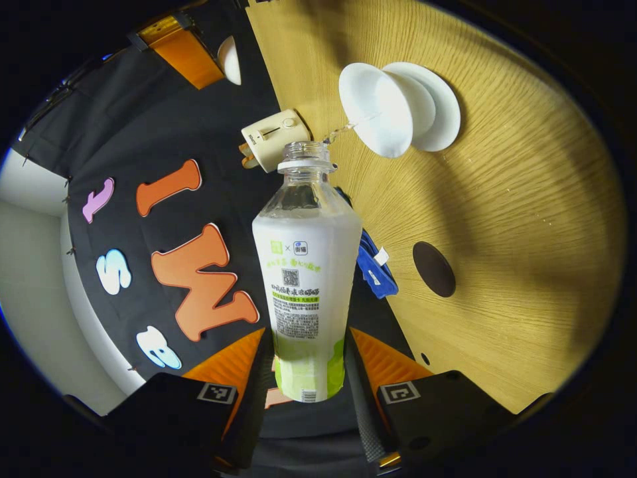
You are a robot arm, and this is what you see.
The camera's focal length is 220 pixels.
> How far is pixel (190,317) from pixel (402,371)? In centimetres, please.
70.2 cm
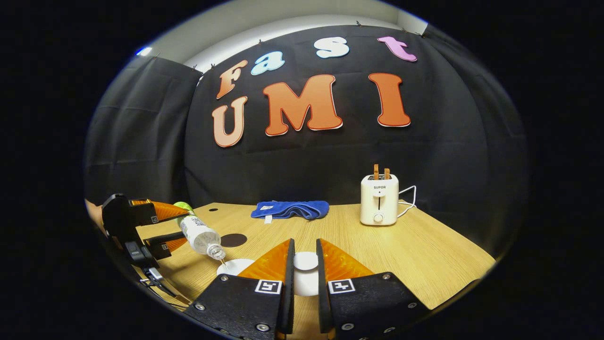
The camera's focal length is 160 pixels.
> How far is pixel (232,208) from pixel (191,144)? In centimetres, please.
58.4 cm
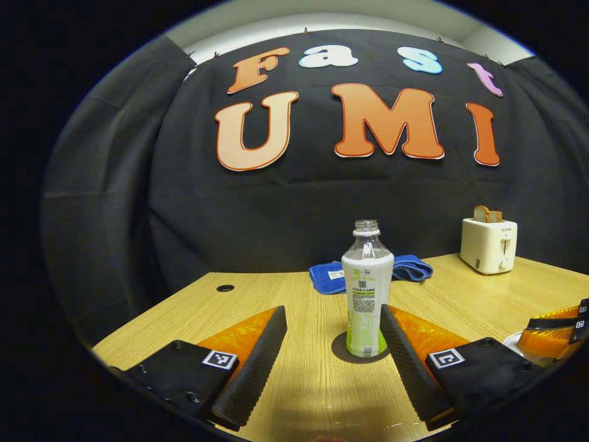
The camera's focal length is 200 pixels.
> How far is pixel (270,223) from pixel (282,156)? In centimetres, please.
22.8 cm
